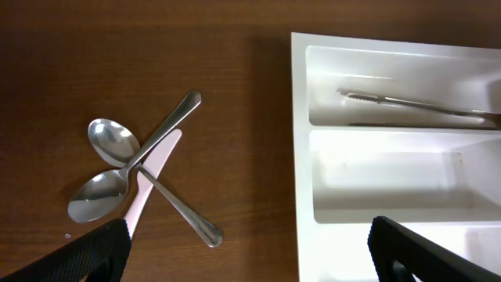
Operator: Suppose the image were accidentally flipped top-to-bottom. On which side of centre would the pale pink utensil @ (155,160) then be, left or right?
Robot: left
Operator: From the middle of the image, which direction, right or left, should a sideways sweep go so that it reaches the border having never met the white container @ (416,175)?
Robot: left
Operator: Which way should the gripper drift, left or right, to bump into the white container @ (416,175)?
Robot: right
